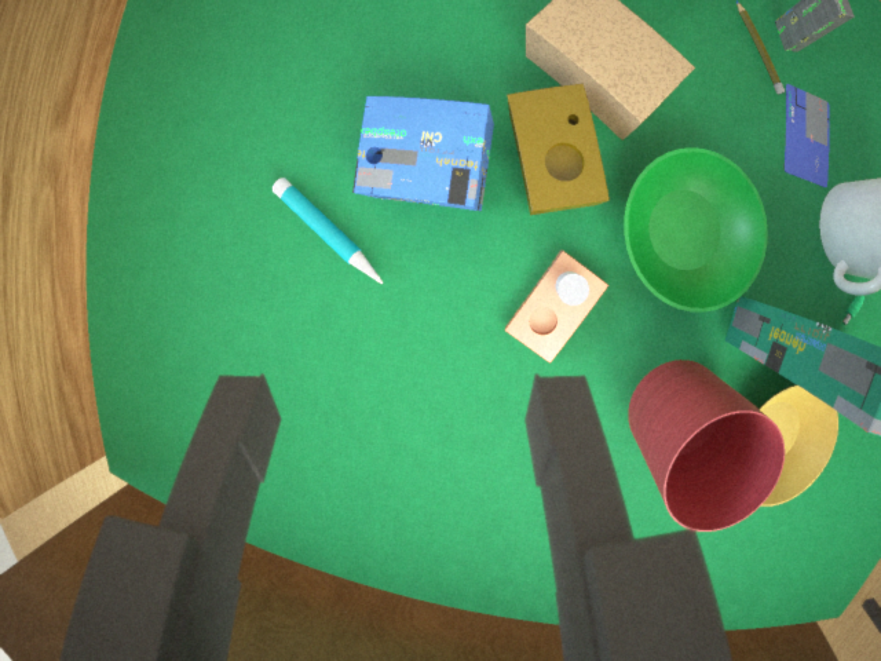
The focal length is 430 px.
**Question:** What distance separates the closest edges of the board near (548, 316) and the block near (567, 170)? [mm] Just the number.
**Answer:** 31

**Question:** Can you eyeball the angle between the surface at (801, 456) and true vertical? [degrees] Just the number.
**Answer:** 40

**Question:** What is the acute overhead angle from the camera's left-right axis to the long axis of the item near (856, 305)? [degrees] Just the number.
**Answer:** 52

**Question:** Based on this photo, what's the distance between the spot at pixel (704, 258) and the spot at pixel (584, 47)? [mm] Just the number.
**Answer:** 188

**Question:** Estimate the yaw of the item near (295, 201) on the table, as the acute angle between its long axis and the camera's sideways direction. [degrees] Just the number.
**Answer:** 42

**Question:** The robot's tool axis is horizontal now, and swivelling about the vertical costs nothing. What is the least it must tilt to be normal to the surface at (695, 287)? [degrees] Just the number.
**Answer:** 44

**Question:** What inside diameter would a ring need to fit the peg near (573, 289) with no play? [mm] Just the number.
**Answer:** 23

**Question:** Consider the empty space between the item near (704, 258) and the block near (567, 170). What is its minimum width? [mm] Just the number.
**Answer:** 16

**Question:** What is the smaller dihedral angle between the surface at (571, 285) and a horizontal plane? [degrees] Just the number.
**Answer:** 0

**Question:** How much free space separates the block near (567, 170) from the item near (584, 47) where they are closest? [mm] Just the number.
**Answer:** 5

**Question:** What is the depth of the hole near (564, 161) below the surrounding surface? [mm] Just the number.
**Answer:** 9

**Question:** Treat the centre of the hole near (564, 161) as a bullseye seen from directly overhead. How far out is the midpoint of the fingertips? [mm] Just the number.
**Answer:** 111

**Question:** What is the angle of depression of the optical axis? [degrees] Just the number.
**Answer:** 74

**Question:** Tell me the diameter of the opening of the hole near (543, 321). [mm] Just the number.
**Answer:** 23

